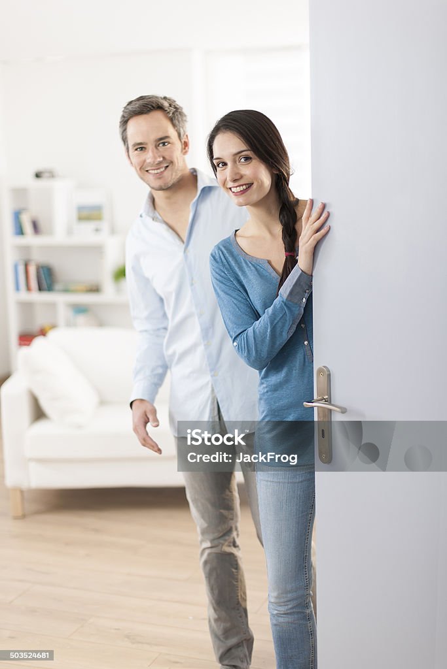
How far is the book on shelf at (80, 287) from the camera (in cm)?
615.2
